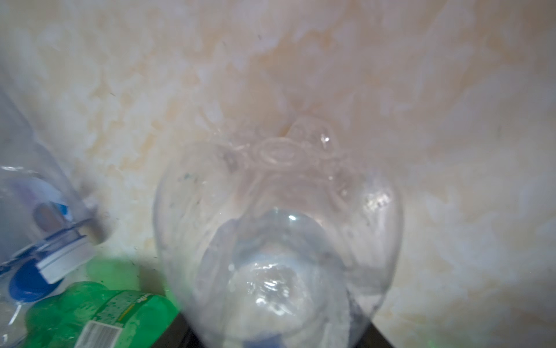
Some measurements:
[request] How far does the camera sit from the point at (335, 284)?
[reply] ~7.9 centimeters
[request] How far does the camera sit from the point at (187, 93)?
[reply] ~14.3 centimeters
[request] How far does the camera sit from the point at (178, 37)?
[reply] ~13.6 centimeters
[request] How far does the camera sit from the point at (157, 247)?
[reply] ~17.6 centimeters
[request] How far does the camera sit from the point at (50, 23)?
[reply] ~15.4 centimeters
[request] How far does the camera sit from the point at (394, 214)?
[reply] ~13.0 centimeters
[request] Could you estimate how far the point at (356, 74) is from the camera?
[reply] ~11.9 centimeters
